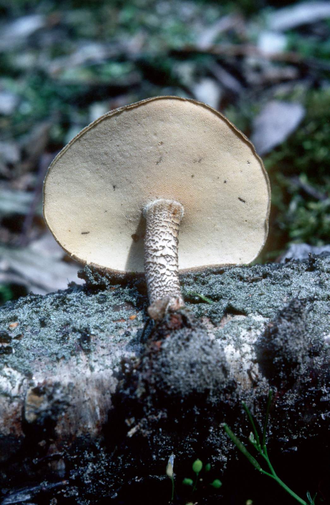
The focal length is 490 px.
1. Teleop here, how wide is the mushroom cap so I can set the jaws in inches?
roughly 2.4 in
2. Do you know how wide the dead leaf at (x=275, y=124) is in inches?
roughly 0.7 in
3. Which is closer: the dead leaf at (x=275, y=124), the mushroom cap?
The mushroom cap is nearer.
